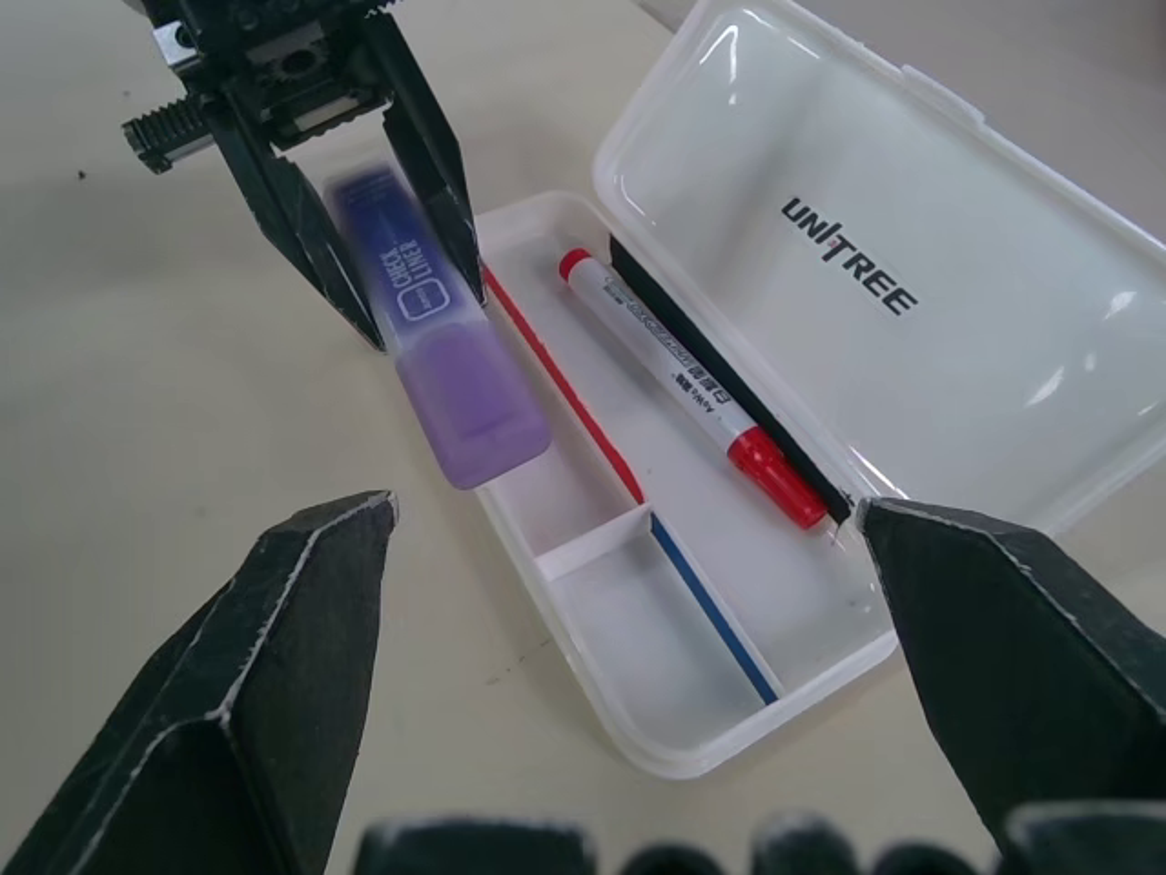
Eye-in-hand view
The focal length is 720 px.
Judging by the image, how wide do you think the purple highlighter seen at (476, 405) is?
About 2.3 centimetres
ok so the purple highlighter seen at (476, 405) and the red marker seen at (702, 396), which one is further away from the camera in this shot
The red marker
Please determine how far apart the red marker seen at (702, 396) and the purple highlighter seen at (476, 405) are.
About 8.8 centimetres
